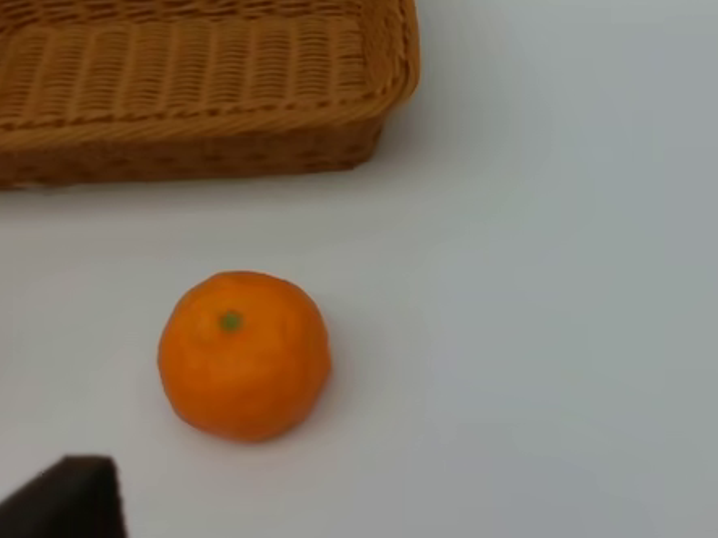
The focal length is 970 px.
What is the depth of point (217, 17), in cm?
63.9
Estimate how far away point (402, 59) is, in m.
0.514
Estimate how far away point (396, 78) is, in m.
0.504
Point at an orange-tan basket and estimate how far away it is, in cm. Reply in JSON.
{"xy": [224, 46], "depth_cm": 62.0}
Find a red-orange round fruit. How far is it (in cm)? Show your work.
Pixel: (242, 349)
Edges: (159, 356), (329, 356)
Size in pixels = 329 - 159 = 170 px
Physical size ≈ 7.2 cm
Depth = focal length × physical size / size in pixels = 970 × 7.2 / 170 = 41.1 cm
